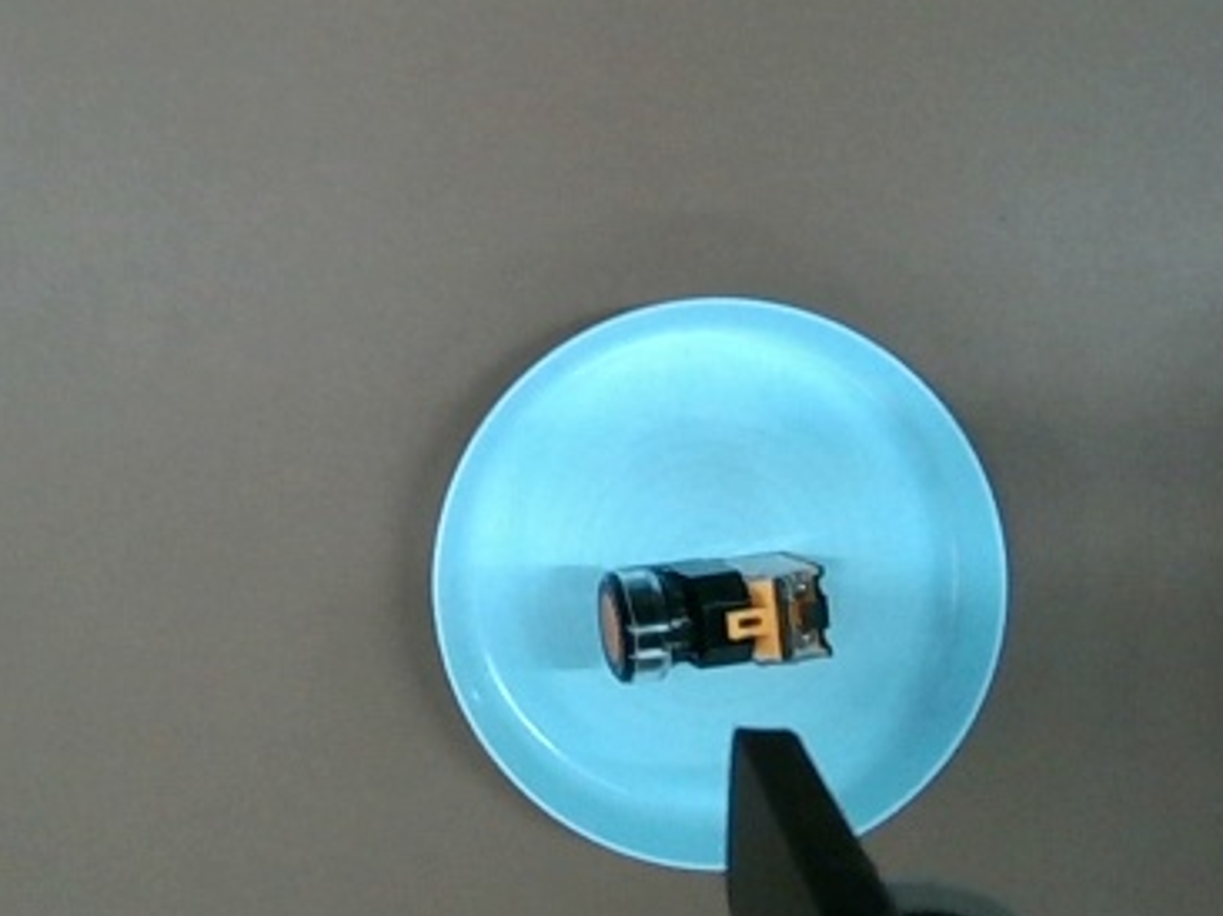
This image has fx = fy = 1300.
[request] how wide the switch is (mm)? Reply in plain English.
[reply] I'd put it at 30 millimetres.
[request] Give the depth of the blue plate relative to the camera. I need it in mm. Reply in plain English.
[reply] Somewhere near 433 millimetres.
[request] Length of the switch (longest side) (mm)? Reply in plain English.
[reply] 70 millimetres, roughly.
